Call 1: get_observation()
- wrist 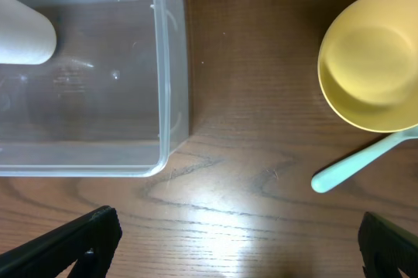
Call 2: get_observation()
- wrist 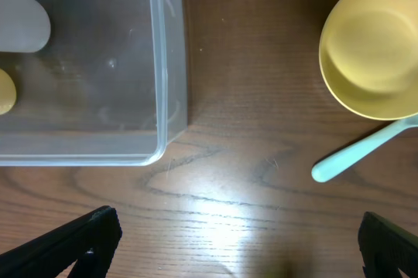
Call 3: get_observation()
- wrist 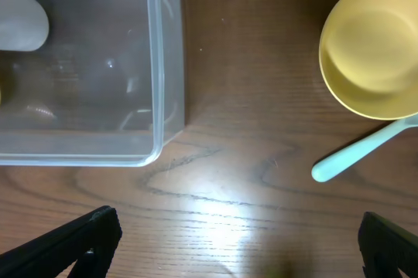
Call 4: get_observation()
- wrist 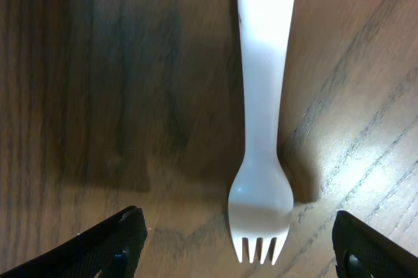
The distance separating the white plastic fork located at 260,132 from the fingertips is 3.8 cm.
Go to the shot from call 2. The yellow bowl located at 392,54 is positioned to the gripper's right.
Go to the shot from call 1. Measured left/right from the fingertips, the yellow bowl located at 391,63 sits 15.6 cm right.
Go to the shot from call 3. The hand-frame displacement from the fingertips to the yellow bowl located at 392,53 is 15.4 cm right, 4.5 cm up and 18.7 cm forward.
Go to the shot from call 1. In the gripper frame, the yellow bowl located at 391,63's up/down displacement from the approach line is 3.6 cm up.
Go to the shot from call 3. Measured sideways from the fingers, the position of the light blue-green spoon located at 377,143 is 14.6 cm right.
